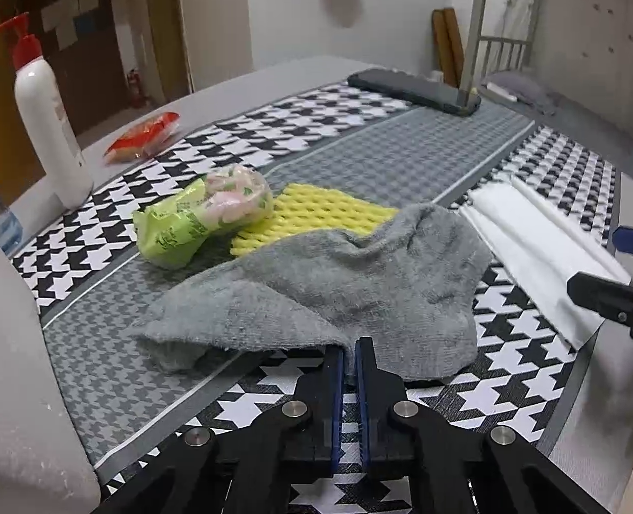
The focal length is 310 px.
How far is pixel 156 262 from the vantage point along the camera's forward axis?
0.504ft

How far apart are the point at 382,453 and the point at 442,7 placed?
2465mm

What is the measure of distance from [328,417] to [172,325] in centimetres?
7.7

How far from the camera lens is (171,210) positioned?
0.500 feet

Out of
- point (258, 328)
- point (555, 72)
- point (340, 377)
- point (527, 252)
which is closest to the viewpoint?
point (340, 377)

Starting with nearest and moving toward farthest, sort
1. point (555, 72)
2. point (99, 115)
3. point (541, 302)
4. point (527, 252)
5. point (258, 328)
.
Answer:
point (258, 328) < point (541, 302) < point (527, 252) < point (555, 72) < point (99, 115)

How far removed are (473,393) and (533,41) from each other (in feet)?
7.517

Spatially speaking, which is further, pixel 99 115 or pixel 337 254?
pixel 99 115

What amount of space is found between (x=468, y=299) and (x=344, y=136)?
0.193 meters

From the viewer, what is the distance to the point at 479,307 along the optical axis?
0.463ft

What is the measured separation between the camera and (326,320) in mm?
118

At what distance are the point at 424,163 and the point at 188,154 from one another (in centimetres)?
20.7

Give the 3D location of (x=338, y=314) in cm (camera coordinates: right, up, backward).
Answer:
(0.8, -2.2, -11.9)

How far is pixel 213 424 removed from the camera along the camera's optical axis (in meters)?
0.112

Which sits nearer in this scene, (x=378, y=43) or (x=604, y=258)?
(x=604, y=258)

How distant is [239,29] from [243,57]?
5.39 inches

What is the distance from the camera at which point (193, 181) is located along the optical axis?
0.232 m

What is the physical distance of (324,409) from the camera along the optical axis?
77 mm

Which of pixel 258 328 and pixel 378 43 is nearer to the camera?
pixel 258 328

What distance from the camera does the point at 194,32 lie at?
1.340 metres

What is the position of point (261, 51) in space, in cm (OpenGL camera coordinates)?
(-25.4, 86.3, -110.6)

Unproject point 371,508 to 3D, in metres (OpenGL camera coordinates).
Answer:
(0.017, -0.092, -0.086)

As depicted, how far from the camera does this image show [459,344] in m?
0.113
